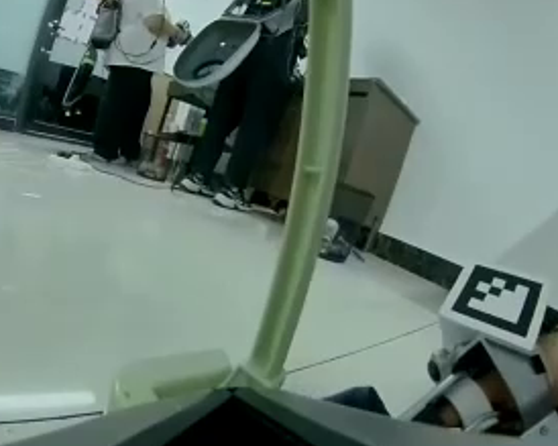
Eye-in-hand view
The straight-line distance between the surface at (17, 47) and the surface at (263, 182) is 282.4 centimeters.
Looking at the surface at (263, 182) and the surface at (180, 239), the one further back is the surface at (263, 182).
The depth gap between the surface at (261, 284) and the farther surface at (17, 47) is 147.6 centimeters.
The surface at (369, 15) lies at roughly 180.8 centimeters from the camera.
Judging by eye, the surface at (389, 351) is 48.6 centimeters from the camera.
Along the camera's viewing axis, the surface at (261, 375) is 11.6 centimeters out.
